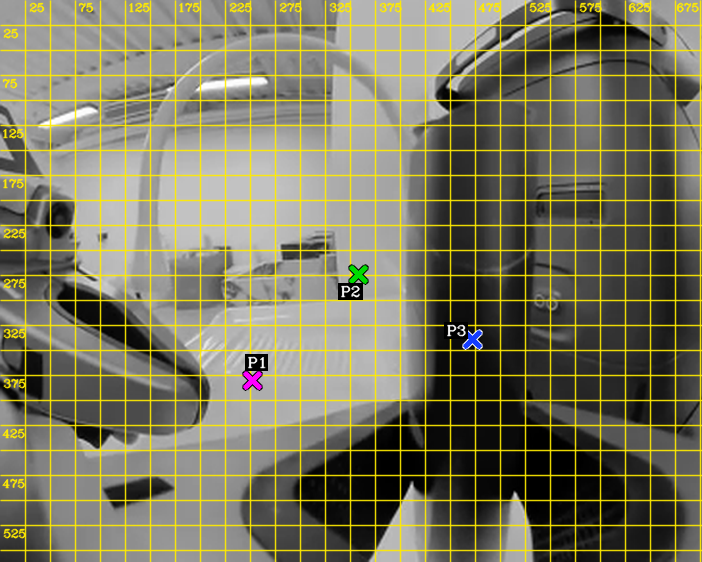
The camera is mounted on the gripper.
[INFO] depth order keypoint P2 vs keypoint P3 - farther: Keypoint P2.
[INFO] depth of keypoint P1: 50.1 centimetres.
